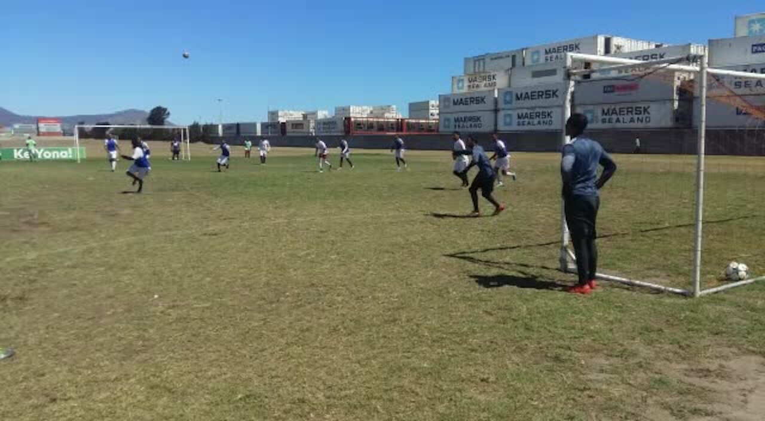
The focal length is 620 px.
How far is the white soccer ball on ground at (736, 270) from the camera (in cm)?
719.5
